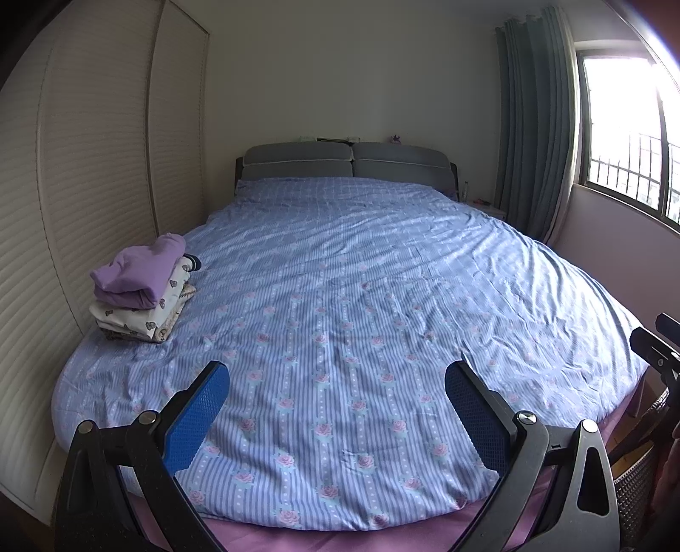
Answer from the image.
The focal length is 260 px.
Can the camera see the bed right now? Answer yes or no.
yes

How far is the spot at pixel (504, 320) away from the grey headboard located at (347, 164)? Tell me briefly. Not visible? Then just say 'N/A'.
The distance is about 180.0 cm.

At which pixel can you see the curtain, and how far away, in cm? Not visible? Then just say 'N/A'.
(531, 123), 144.1 cm

